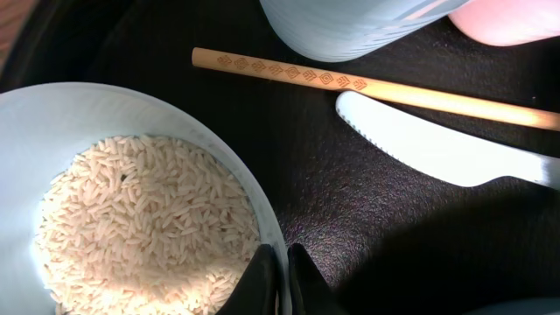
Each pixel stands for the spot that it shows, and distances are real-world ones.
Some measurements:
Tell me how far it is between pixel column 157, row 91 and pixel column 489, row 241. 15.7 cm.
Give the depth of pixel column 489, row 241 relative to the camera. 12.4 cm.
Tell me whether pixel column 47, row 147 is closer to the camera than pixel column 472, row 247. Yes.
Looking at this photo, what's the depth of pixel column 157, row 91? 11.7 cm.
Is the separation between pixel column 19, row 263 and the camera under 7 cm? No.
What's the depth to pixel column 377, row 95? 11.6 cm.
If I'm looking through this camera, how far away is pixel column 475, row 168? 11.9 cm.
